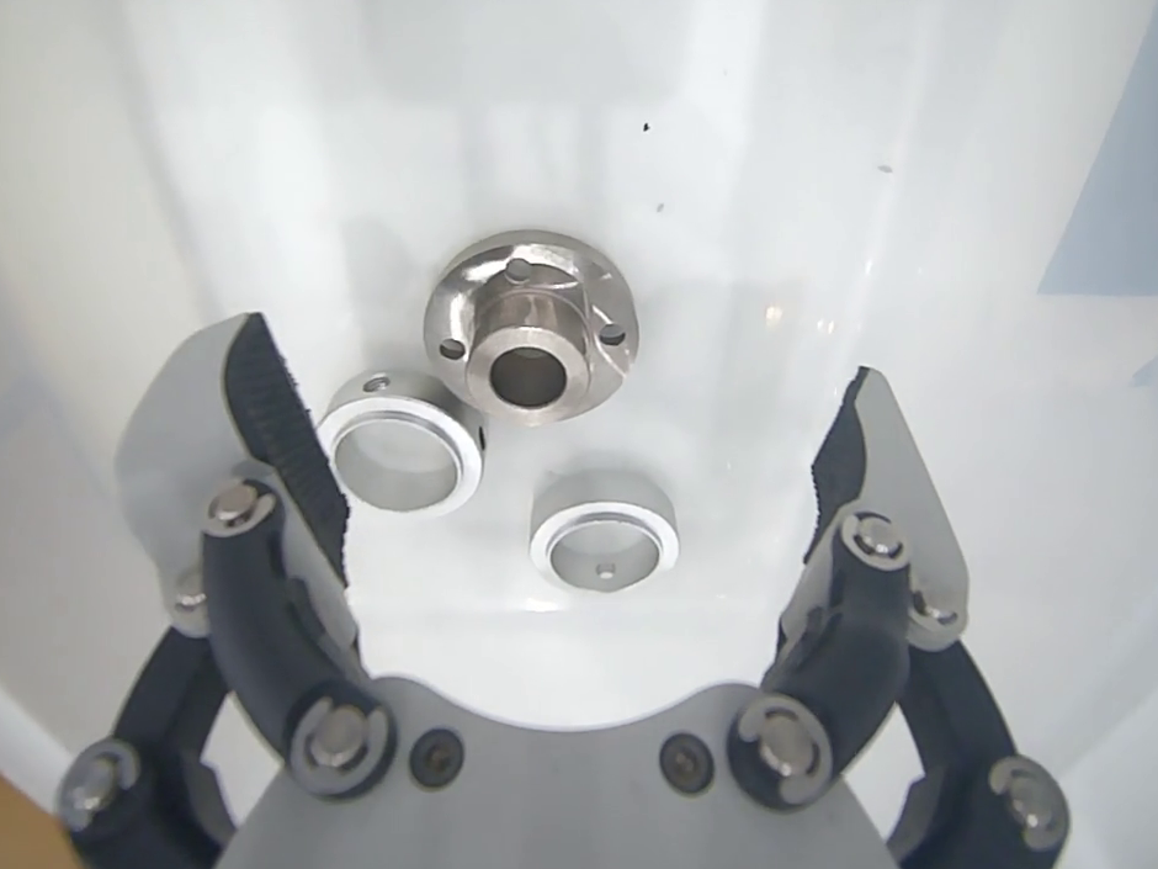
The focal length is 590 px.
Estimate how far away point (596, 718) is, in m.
0.278
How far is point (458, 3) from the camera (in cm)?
11.9
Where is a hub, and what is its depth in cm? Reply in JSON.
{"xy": [531, 332], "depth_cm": 13.3}
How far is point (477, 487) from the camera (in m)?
0.177
